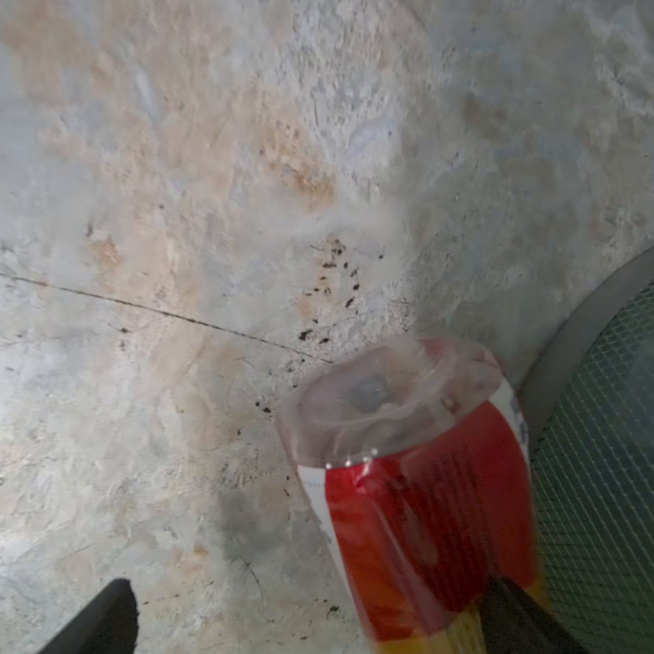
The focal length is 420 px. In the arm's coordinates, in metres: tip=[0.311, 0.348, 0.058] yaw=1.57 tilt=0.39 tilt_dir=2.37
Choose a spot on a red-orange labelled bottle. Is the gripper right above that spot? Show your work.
Red-orange labelled bottle: pixel (416, 515)
Spot straight below the gripper: (261, 498)
Offset right in the picture ≈ 0.022 m
Offset up in the picture ≈ 0.024 m, ignoring height (the point only appears below the landing spot because of the viewpoint)
Picture right, in the arm's axes = (cos(yaw), sin(yaw)) = (cos(1.57), sin(1.57)) = (0.001, 1.000)
Picture up, in the arm's axes = (-sin(yaw), cos(yaw)) = (-1.000, 0.001)
Move = offset right × picture right + offset up × picture up = 0.022 × (0.001, 1.000) + 0.024 × (-1.000, 0.001) = (-0.024, 0.022) m
Goal = tip + move = (0.311, 0.348) + (-0.024, 0.022) = (0.287, 0.370) m
Length of the move = √((-0.024)² + 0.022²) = 0.033 m
Lined up (within 0.02 m)? 0.033 ≥ 0.02, so no
